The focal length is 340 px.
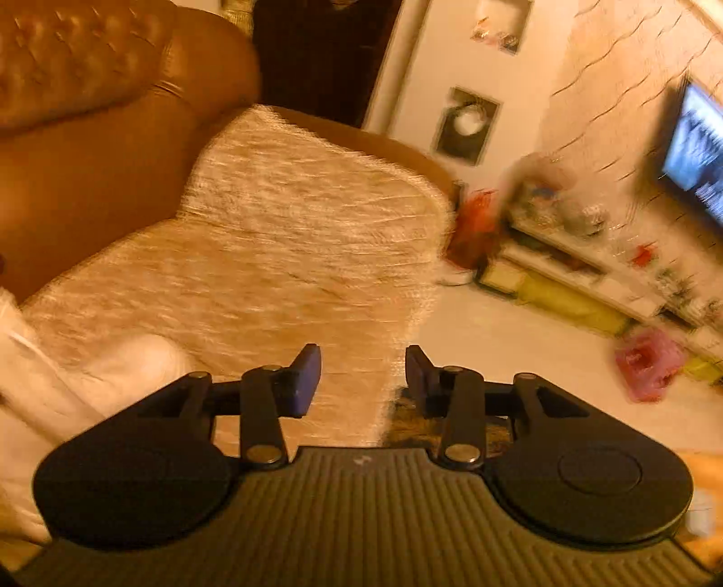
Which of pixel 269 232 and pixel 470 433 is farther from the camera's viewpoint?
pixel 269 232

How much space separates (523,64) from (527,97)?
0.621 feet

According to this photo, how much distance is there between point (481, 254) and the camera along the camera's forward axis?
1.68m

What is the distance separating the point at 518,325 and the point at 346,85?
1582 mm

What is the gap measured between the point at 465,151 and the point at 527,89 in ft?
1.68

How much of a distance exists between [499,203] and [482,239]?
207 millimetres

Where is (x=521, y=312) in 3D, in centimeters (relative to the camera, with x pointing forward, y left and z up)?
(165.7, -81.7, -11.8)

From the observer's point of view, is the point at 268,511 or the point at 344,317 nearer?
the point at 268,511

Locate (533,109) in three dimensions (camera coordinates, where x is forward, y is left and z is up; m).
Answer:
(1.437, -0.877, 0.951)

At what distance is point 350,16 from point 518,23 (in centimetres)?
91.7

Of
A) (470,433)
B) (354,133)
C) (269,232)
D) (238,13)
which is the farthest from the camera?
(238,13)

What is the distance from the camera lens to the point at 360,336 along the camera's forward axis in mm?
501

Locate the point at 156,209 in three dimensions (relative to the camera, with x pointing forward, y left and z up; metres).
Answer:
(0.584, 0.430, 0.166)

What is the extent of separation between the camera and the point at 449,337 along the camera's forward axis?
1.36 m

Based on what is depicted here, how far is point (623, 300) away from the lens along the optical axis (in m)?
1.56

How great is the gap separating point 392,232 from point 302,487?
672 mm

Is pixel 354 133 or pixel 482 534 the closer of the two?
pixel 482 534

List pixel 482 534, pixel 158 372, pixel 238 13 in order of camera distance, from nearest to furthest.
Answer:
pixel 482 534 → pixel 158 372 → pixel 238 13

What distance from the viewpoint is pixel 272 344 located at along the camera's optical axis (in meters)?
0.44

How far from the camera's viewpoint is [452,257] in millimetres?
1693

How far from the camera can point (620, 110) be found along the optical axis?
1.34 meters

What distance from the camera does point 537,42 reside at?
125.8 cm

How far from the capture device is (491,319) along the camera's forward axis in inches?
60.69
